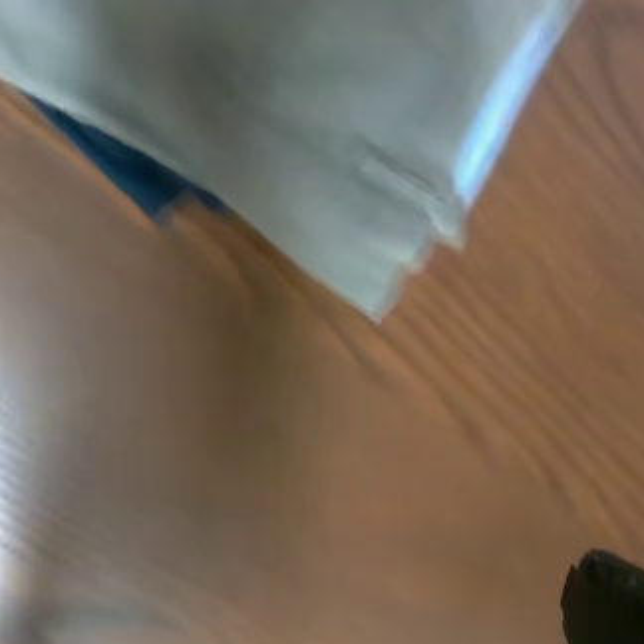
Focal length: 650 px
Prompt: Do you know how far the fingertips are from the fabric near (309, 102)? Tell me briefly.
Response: The straight-line distance between the gripper tips and the fabric near (309, 102) is 0.230 m.

